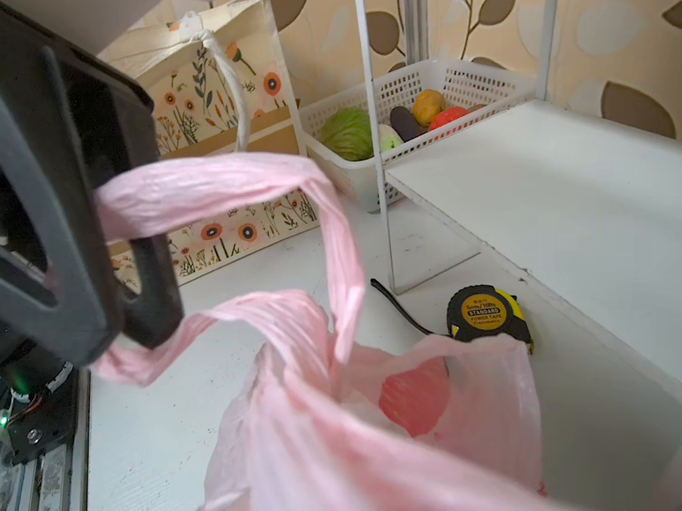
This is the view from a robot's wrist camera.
Depth-wise, how much farther is point [154, 419] than point [679, 494] (m)? Format: JSON
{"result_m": 0.192}
Which has the larger depth value, point [108, 305] or point [5, 373]? Format: JSON
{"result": "point [5, 373]"}
Compute the norm of the vector from point [359, 116] to point [266, 22]. (in m) Format: JSON
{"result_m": 0.244}
How much farther into the scene does point [359, 116] lie than point [266, 22] (m)? Format: JSON
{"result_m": 0.206}
What's the distance to point [54, 388] from the camera position (m)? Format: JSON
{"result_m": 0.442}
need distance point [54, 388] to point [679, 494]
(in m) Format: JSON
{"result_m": 0.551}
Using depth, how far is point [108, 305] from point [5, 373] (m)? Format: JSON
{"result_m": 0.458}
